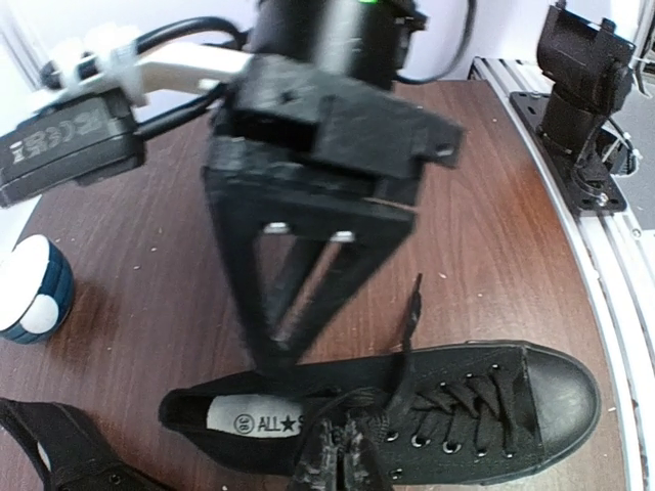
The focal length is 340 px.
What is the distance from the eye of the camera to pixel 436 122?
0.279ft

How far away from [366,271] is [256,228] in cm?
4.1

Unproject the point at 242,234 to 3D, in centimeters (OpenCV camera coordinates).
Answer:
(-2.7, -0.6, 9.6)

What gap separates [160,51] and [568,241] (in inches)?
12.16

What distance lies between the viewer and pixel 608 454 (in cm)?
15.6

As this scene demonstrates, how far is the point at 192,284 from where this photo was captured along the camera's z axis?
0.919 ft

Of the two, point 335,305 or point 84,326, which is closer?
point 335,305

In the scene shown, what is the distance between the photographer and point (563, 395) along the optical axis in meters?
0.152

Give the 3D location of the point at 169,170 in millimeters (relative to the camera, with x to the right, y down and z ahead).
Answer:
(-204, -104, 378)

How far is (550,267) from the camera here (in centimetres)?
24.2

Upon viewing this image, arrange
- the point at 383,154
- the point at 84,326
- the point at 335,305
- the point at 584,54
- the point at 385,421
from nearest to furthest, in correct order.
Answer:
the point at 383,154, the point at 335,305, the point at 385,421, the point at 584,54, the point at 84,326

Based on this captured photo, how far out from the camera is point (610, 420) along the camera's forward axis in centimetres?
16.9

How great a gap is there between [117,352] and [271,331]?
0.222 m

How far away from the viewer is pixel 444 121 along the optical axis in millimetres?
86

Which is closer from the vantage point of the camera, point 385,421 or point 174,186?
point 385,421

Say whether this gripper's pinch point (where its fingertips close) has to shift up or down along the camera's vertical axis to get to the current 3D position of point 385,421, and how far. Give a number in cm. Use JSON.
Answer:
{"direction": "down", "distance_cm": 2.7}

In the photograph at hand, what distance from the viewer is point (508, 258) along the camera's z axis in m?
0.253

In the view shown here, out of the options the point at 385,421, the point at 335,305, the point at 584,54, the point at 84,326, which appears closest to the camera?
the point at 335,305

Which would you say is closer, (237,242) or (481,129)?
(237,242)

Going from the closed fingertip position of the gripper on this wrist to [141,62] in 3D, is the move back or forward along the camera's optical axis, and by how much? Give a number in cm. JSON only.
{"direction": "back", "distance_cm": 2.1}

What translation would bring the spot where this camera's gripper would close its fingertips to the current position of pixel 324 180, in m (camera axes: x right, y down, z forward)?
(-0.004, -0.074, 0.003)

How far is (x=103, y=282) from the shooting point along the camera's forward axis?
298 mm

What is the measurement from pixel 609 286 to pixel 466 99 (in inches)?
10.93

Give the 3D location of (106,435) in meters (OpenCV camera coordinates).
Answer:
(-0.186, 0.146, 0.211)

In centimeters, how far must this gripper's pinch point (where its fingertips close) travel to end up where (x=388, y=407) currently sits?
7.1

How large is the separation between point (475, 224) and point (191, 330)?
0.819 ft

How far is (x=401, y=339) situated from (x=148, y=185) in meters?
0.338
